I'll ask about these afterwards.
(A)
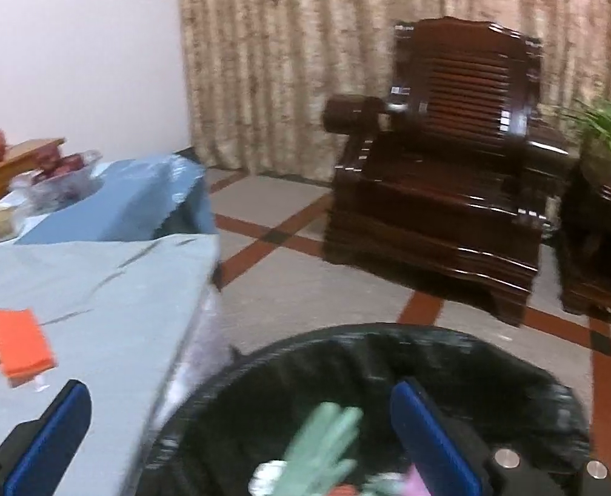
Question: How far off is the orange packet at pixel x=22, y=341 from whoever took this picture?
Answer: 0.32 meters.

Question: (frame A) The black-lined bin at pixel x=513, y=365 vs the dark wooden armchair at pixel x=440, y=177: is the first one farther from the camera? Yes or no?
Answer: No.

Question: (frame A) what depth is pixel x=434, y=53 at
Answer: 1.49 meters.

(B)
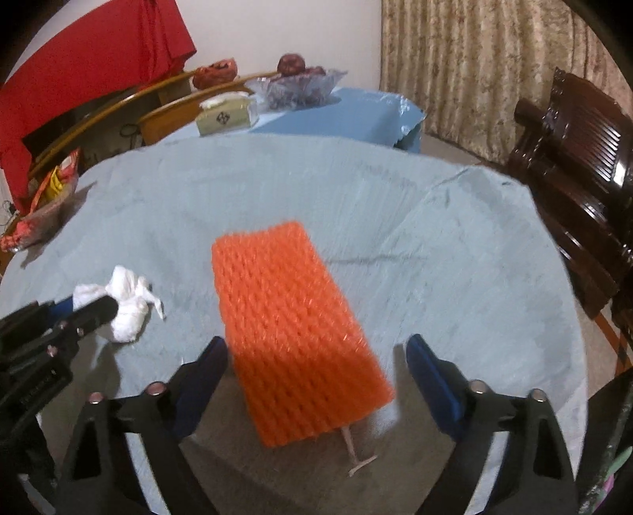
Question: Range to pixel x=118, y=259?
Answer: 0.19 meters.

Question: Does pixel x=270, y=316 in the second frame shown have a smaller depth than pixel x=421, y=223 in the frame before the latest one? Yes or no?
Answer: Yes.

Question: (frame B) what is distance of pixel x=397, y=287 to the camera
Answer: 0.15 meters.

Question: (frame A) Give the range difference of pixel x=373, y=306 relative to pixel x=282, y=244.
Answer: -0.38 meters.

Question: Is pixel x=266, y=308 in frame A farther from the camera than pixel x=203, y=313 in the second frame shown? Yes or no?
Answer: Yes.

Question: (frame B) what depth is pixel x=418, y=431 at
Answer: 0.09 meters.

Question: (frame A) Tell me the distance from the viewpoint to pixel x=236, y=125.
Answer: 2.42 meters.

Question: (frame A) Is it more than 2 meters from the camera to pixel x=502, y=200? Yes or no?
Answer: No.

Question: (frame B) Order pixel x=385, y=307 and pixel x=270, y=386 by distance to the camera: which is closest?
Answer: Pixel x=270, y=386.

